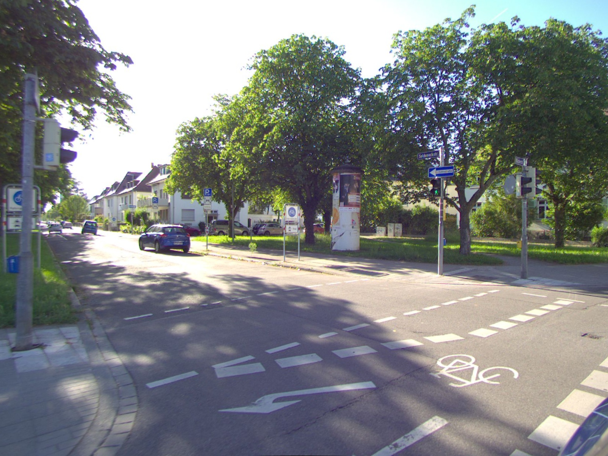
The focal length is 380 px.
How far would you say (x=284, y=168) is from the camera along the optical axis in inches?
810

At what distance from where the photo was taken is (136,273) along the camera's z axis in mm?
11270

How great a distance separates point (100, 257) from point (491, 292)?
51.3ft

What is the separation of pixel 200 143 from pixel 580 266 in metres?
24.0

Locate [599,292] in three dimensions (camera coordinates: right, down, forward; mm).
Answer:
(6572, 1376, 8455)

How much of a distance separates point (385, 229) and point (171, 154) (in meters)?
24.6

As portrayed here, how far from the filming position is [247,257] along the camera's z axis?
1601 cm

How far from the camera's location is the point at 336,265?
12.7 metres

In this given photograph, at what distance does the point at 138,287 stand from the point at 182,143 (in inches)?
866

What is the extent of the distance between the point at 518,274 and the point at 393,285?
4401mm

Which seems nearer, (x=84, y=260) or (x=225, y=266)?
(x=225, y=266)

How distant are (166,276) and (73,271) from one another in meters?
3.88

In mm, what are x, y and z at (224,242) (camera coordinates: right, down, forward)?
(-5363, 918, 25508)

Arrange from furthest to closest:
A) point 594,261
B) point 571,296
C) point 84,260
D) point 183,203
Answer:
point 183,203 → point 84,260 → point 594,261 → point 571,296

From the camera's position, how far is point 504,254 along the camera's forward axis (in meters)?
16.7

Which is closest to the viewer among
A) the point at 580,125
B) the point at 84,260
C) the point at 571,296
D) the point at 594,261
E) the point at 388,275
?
the point at 571,296

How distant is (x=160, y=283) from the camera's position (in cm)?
955

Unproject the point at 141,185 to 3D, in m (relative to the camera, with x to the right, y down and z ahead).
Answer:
(-30.07, -7.54, 69.55)

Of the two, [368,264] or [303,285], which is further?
[368,264]

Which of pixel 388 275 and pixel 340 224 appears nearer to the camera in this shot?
pixel 388 275

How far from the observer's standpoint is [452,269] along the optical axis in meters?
11.8

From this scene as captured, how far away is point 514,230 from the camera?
33.9m

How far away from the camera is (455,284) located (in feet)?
31.3
